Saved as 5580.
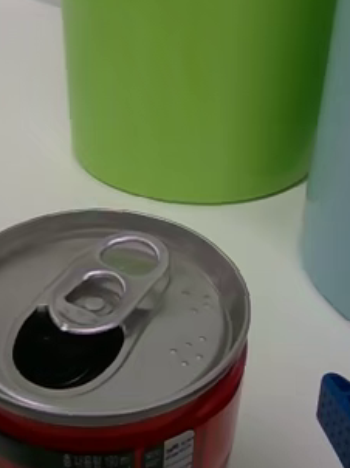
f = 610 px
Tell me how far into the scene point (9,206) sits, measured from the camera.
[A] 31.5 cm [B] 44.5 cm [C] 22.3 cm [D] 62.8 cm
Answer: [A]
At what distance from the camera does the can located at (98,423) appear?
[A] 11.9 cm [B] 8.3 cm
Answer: [B]
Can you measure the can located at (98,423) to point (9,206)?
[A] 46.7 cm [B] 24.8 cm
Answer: [B]
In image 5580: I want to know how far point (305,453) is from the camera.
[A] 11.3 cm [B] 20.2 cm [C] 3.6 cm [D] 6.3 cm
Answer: [B]
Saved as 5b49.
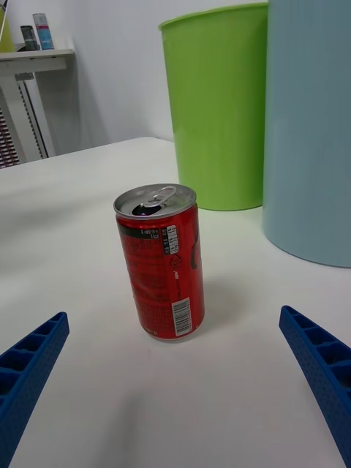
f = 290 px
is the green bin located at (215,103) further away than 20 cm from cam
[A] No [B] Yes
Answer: [B]
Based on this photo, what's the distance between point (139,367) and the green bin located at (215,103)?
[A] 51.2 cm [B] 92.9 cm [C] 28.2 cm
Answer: [C]
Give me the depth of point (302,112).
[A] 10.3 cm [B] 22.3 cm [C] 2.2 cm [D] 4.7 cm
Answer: [B]
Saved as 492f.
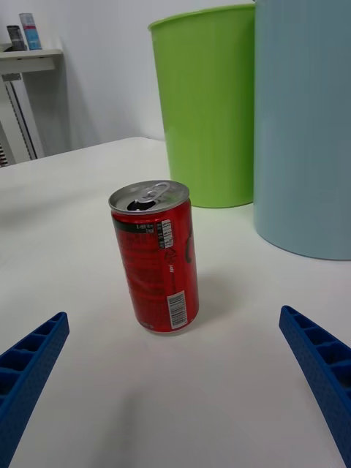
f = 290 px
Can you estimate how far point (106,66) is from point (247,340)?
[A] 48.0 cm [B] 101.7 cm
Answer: [B]
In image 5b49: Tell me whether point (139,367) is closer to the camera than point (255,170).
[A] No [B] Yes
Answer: [B]
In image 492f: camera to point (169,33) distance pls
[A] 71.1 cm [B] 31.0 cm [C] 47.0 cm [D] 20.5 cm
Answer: [B]
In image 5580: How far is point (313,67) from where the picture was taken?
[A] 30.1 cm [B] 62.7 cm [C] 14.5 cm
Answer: [A]
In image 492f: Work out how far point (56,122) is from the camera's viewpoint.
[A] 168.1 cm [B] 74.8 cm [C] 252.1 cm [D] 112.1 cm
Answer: [A]
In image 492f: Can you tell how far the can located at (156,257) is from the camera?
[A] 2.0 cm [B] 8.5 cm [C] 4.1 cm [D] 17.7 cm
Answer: [D]
